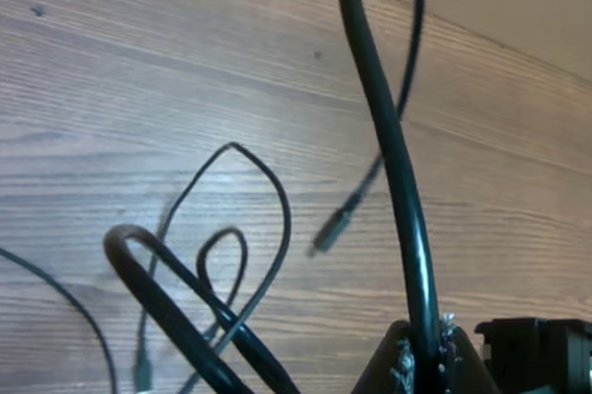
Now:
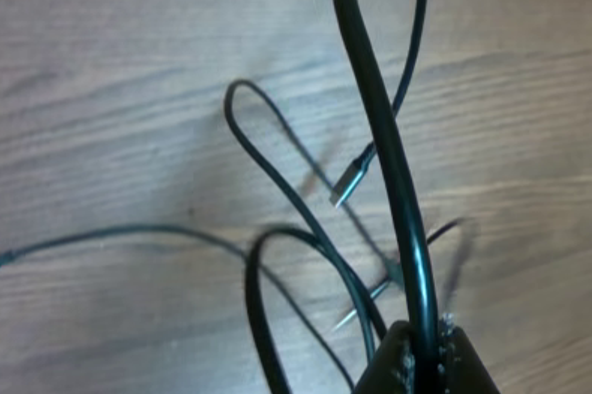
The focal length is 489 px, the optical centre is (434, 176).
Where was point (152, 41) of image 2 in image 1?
[146, 127]
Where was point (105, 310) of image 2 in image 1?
[27, 340]
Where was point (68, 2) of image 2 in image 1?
[92, 86]
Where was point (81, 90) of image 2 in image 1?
[78, 151]
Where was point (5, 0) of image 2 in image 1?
[43, 74]
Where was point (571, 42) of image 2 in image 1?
[453, 195]
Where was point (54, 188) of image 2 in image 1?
[24, 223]
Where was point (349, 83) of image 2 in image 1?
[288, 191]
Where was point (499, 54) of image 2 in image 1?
hidden
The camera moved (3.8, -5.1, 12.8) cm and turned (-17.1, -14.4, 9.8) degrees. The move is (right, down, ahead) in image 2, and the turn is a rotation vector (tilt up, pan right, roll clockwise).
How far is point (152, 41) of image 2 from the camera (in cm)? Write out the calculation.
Match in image 1: (146, 127)
Lens distortion: small
Without the rotation = (146, 127) rotated by (17.1, 14.4, -9.8) degrees = (266, 24)
Parallax in x = 266 − 152 = 114 px
Pixels from centre = 266 − 434 = -168 px
Depth = (focal length × move right − pixels from centre × move ahead) ÷ parallax = (489 × 3.8 − (-168) × 12.8) ÷ 114 = (1858.2 − (-2150.4)) ÷ 114 = 4008.6 ÷ 114 = 35.2 cm
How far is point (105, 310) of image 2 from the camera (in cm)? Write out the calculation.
Match in image 1: (27, 340)
Lens distortion: small
Without the rotation = (27, 340) rotated by (17.1, 14.4, -9.8) degrees = (234, 220)
Parallax in x = 234 − 105 = 129 px
Pixels from centre = 234 − 434 = -200 px
Depth = (focal length × move right − pixels from centre × move ahead) ÷ parallax = (489 × 3.8 − (-200) × 12.8) ÷ 129 = (1858.2 − (-2560)) ÷ 129 = 4418.2 ÷ 129 = 34.2 cm
